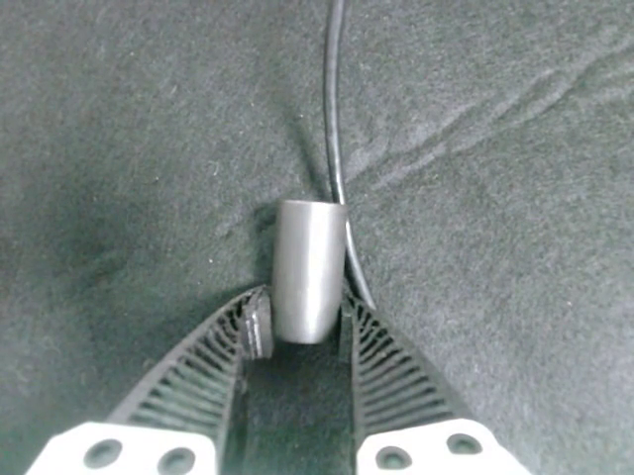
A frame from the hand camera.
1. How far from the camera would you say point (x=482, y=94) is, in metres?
0.125 metres, roughly.
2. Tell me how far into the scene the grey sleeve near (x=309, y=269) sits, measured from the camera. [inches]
4.3 inches.
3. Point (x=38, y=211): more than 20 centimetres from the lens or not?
No
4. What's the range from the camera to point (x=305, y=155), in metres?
About 0.130 metres.
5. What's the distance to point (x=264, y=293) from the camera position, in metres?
I'd estimate 0.115 metres.
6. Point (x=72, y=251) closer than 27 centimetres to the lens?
Yes
